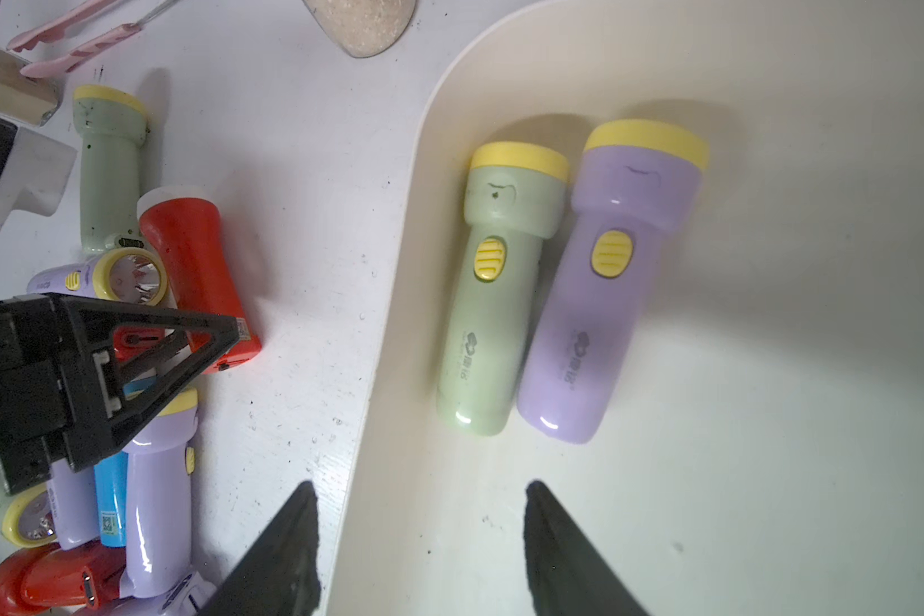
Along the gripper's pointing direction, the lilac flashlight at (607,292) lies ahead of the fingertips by 6.8 centimeters.
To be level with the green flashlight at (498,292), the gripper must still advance 8.4 centimeters.
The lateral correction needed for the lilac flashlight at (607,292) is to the right.
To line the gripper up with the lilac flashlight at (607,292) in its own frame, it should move 7.1 centimeters right and 2.1 centimeters up.
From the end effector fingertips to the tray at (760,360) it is 15.5 centimeters.
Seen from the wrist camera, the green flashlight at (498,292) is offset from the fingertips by 3.2 centimeters right.
